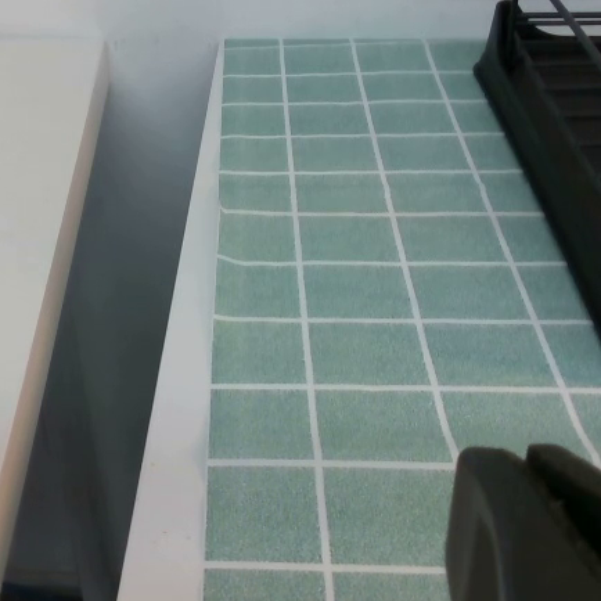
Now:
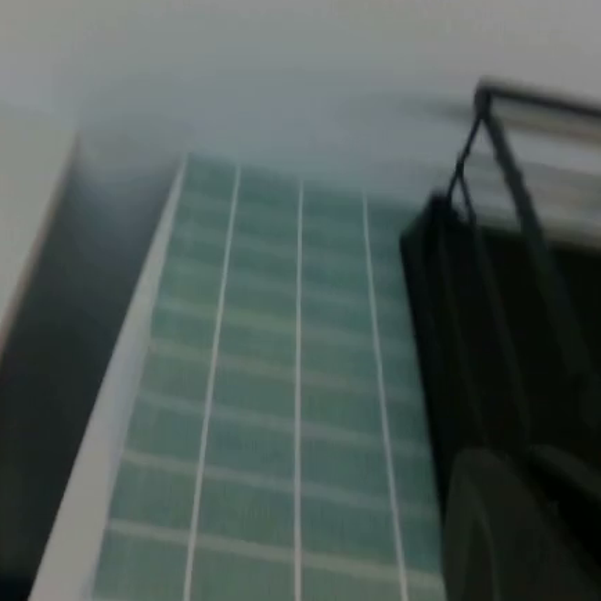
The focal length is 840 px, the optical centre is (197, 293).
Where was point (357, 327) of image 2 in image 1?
[448, 159]
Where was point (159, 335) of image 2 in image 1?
[230, 207]
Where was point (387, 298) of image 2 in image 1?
[474, 126]
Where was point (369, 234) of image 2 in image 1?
[438, 73]
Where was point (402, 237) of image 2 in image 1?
[475, 68]
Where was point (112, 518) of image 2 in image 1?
[216, 384]
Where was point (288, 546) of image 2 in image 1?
[422, 381]
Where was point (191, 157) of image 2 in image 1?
[228, 41]
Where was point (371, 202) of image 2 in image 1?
[433, 44]
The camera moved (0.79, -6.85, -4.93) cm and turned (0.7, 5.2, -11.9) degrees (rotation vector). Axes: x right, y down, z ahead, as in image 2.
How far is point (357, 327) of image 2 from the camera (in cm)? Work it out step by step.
In image 1: (448, 159)
Lens distortion: small
With the camera's turn undone = (448, 159) rotated by (-0.7, -5.2, 11.9) degrees = (388, 218)
Disparity in y = 218 - 327 = -109 px
Pixels from centre = 218 - 293 = -75 px
Depth = (focal length * move down - pixels from centre * move ahead) / disparity = (840 * (-6.85) - (-75) * (-4.93)) / (-109) = (-5754 - 369.75) / (-109) = -6123.75 / (-109) = 56.2 cm
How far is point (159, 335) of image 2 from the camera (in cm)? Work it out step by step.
In image 1: (230, 207)
Lens distortion: small
With the camera's turn undone = (230, 207) rotated by (-0.7, -5.2, 11.9) degrees = (170, 218)
Disparity in y = 218 - 335 = -117 px
Pixels from centre = 218 - 293 = -75 px
Depth = (focal length * move down - pixels from centre * move ahead) / disparity = (840 * (-6.85) - (-75) * (-4.93)) / (-117) = (-5754 - 369.75) / (-117) = -6123.75 / (-117) = 52.3 cm
